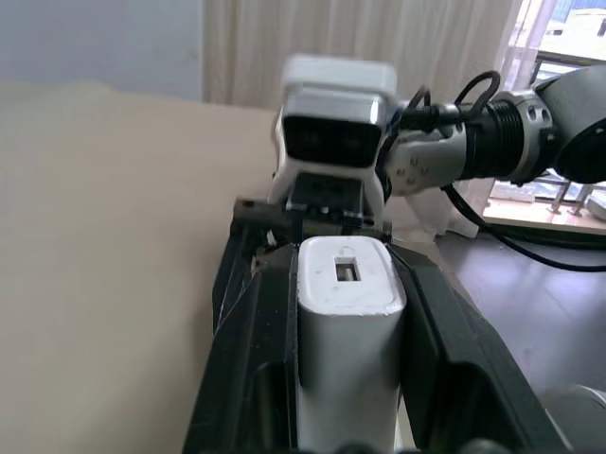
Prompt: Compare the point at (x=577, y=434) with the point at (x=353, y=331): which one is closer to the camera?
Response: The point at (x=353, y=331).

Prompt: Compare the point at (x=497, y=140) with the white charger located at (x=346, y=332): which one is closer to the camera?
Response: The white charger located at (x=346, y=332).

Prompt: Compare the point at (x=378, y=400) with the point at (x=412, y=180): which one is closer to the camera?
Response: The point at (x=378, y=400).

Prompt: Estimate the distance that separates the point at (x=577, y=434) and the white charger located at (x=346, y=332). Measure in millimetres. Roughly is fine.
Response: ~326 millimeters.

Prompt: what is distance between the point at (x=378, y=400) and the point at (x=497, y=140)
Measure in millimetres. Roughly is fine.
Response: ~232 millimeters.

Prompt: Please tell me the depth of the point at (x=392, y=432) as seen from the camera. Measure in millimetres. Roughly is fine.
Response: ~82 millimeters.

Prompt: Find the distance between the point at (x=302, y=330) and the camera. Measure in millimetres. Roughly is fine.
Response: ~75 millimeters.

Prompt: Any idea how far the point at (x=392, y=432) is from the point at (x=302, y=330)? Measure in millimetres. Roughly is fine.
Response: ~33 millimeters.

